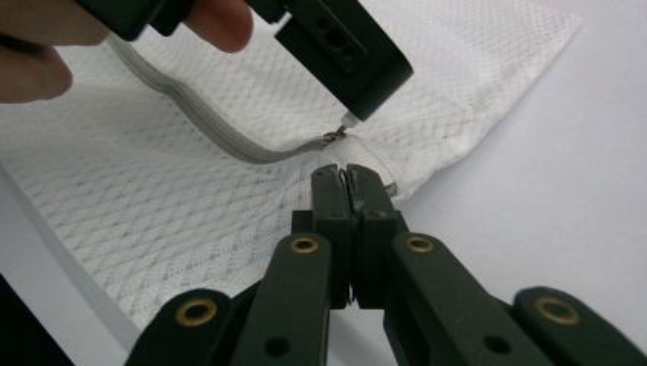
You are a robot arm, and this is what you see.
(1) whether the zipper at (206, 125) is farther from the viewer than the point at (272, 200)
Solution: yes
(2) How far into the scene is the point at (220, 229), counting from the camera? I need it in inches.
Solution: around 5.5 inches
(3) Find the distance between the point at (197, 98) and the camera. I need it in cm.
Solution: around 20.1 centimetres
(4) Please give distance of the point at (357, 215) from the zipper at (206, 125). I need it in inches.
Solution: around 5.4 inches
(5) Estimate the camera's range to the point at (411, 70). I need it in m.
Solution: around 0.099 metres
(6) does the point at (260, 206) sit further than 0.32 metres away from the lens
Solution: no
